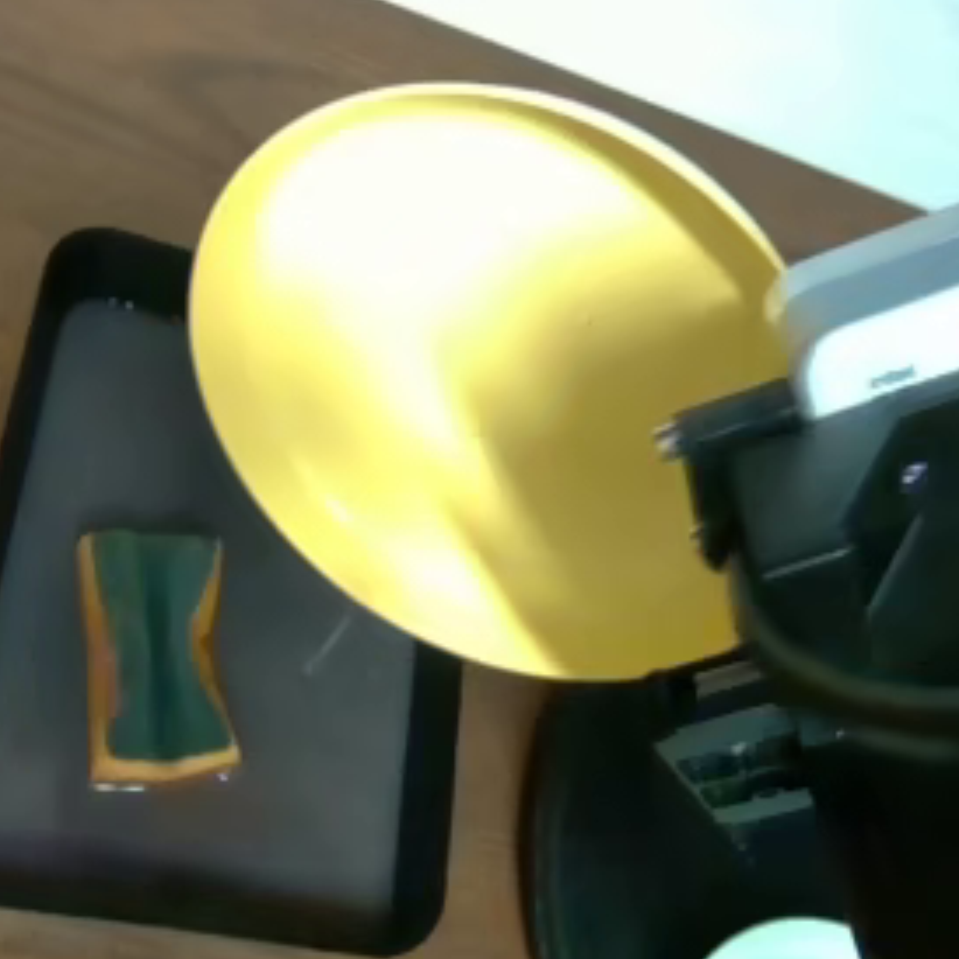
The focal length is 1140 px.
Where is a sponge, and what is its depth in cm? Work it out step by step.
Pixel: (162, 736)
Endpoints: (151, 534), (167, 782)
Span in pixels = √((167 − 151)² + (782 − 534)²) = 249 px
Physical span ≈ 9.5 cm
Depth = focal length × physical span / span in pixels = 1140 × 9.5 / 249 = 43.5 cm
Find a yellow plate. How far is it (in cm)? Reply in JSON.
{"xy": [481, 288], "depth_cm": 28.4}
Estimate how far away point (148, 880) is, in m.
0.42
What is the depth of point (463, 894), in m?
0.46
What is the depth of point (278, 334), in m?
0.31
